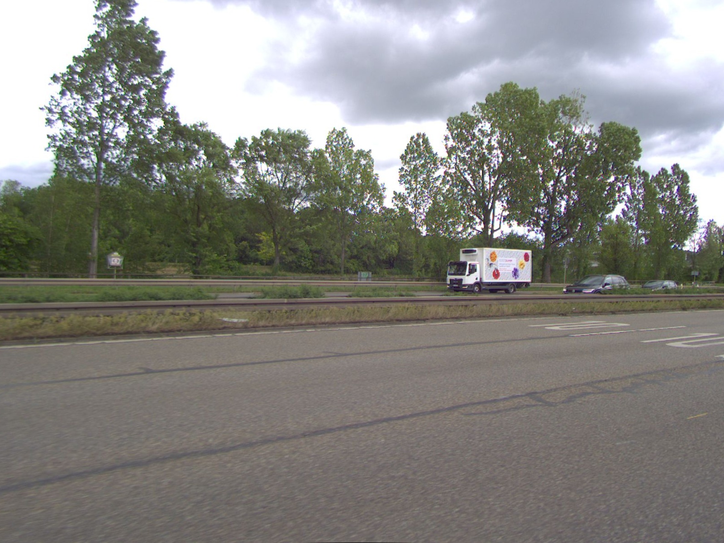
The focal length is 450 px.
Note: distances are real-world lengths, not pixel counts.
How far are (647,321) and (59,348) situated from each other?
15.8m

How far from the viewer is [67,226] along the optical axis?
117 ft

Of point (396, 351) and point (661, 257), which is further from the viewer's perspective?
point (661, 257)

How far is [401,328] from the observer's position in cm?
1109

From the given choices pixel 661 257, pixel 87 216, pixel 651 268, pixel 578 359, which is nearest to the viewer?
pixel 578 359

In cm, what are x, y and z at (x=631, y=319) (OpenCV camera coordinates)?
(908, 154, 1499)

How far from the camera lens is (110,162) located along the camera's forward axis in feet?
92.2

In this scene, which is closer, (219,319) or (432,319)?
(219,319)

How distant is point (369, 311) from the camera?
12885 mm

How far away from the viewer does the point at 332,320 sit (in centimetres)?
1215

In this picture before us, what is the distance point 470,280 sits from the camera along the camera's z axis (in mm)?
35916

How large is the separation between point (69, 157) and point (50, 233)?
24.7ft

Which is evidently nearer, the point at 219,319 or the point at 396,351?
the point at 396,351

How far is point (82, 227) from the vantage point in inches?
1394

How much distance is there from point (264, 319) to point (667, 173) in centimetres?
8371

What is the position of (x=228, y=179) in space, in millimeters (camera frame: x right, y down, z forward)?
(-9927, -6551, 33150)

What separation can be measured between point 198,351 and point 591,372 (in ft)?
20.8

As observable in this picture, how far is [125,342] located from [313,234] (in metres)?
33.7

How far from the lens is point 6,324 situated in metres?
8.77

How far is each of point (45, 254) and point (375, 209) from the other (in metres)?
25.7

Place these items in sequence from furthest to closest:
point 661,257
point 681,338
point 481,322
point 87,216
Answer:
point 661,257, point 87,216, point 481,322, point 681,338

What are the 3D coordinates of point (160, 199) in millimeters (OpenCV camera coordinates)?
(-14095, -4835, 31195)

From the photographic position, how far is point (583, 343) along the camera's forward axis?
30.6 feet
